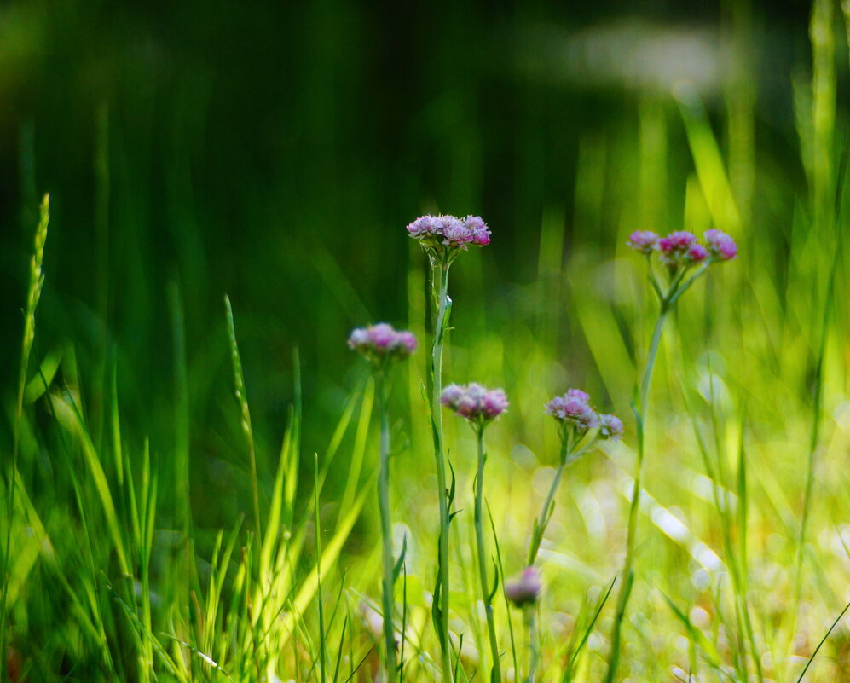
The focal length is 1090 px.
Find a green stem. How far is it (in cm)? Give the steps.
Pixel: (483, 550)
Edge pixels: (476, 427), (494, 680)
Size in the image = sqrt((494 - 476)^2 + (680 - 427)^2) = 254 px
Actual size ≈ 7.2 cm
Distance from the camera = focal length * actual size / size in the image = 1090 * 7.2 / 254 = 30.9 cm
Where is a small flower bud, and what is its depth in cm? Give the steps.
Pixel: (382, 342)
Edge pixels: (348, 338), (415, 345)
Size in the image = sqrt((415 - 348)^2 + (345 - 338)^2) = 67 px
Actual size ≈ 1.8 cm
Distance from the camera = focal length * actual size / size in the image = 1090 * 1.8 / 67 = 29.3 cm
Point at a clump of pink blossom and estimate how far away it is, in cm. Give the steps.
Pixel: (450, 231)
Edge pixels: (407, 228), (489, 234)
Size in the image = sqrt((489 - 407)^2 + (234 - 228)^2) = 82 px
Actual size ≈ 2.4 cm
Distance from the camera = focal length * actual size / size in the image = 1090 * 2.4 / 82 = 31.9 cm
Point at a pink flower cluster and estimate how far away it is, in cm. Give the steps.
Pixel: (685, 246)
Edge pixels: (627, 243), (737, 249)
Size in the image = sqrt((737 - 627)^2 + (249 - 243)^2) = 110 px
Actual size ≈ 3.4 cm
Distance from the camera = focal length * actual size / size in the image = 1090 * 3.4 / 110 = 33.7 cm
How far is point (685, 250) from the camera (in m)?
0.34
